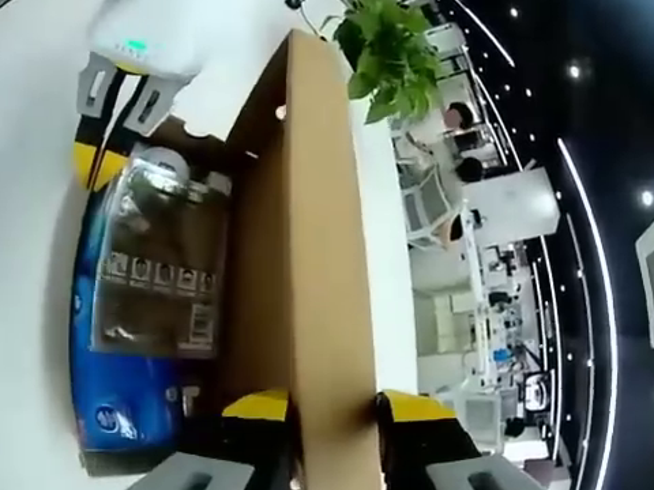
Work out how far the packet at (158, 259) is from the camera's viewpoint. Give it in metres. Reply in plain English. Maybe 0.208 m.
Is it the upright lid at (315, 259) or the point at (483, 319) that's farther from the camera? Reply in plain English. The point at (483, 319), I'd say.
For this image, determine the depth of the point at (514, 236). Give it in metres. Reply in plain English. Roughly 4.570 m from the viewpoint.
Report the point-to-point distance between the point at (221, 300) and the upright lid at (315, 259). Give it in metres. Reply in plain English. Just about 0.181 m.
Does the point at (312, 200) appear closer to the camera than the potted plant at (387, 41) in this picture? Yes or no? yes
